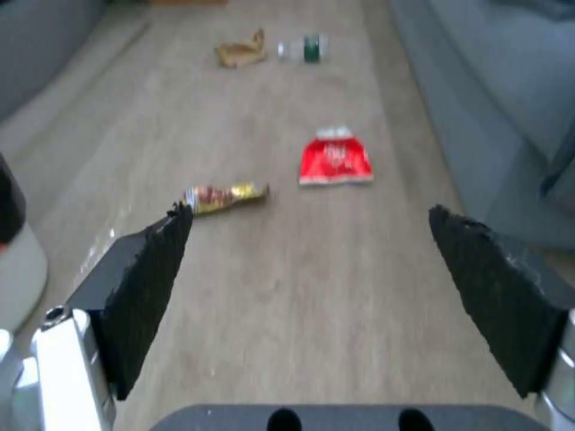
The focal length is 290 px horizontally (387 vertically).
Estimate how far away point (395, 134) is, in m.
0.763
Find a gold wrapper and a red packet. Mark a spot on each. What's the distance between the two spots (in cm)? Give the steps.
Gold wrapper: pixel (206, 199), depth ≈ 61.7 cm
Red packet: pixel (334, 159), depth ≈ 64.7 cm
Gap in the image plane ≈ 28.3 cm
Depth gap = 64.7 − 61.7 = 3.0 cm
Total distance = √(gap in the image plane² + depth gap²) = √(28.3² + 3.0²) = 28.5 cm
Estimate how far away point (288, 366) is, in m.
0.429
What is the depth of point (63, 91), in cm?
95.3
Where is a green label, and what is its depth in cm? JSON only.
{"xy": [310, 41], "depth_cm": 99.1}
